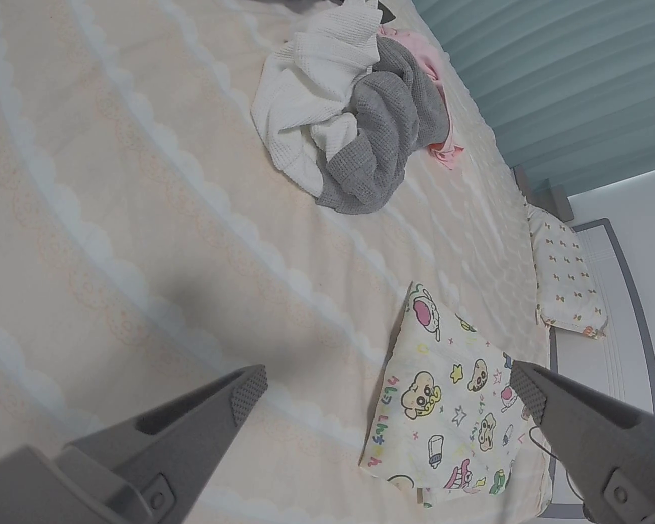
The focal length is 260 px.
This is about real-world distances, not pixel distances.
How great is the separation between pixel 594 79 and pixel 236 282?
1731 millimetres

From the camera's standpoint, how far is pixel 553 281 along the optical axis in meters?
0.799

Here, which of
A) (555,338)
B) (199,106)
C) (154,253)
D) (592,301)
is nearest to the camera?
(154,253)

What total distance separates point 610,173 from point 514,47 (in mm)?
1037

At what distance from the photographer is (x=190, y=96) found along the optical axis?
172mm

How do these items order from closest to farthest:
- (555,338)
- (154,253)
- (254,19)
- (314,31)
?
(154,253) < (314,31) < (254,19) < (555,338)

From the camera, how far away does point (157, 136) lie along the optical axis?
154 millimetres

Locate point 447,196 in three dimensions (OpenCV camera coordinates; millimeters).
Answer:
(207, -115, 415)

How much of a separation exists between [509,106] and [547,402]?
1603 millimetres

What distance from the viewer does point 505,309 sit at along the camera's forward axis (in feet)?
1.661

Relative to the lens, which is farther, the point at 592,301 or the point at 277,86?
the point at 592,301

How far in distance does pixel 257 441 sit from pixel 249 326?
76mm

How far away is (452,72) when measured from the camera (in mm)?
802

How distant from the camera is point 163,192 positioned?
15.4 centimetres

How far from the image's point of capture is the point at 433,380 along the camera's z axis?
219mm

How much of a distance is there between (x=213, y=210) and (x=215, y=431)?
14.0 cm

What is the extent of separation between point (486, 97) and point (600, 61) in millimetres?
671

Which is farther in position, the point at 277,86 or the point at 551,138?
the point at 551,138

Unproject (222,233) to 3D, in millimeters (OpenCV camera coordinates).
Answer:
(-71, -18, 176)

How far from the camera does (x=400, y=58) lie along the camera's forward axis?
0.246 meters

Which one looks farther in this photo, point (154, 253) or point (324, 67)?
point (324, 67)

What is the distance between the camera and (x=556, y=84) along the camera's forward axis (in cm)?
81.3

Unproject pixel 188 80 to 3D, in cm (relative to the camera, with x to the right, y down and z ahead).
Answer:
(-11.7, -13.7, 17.0)
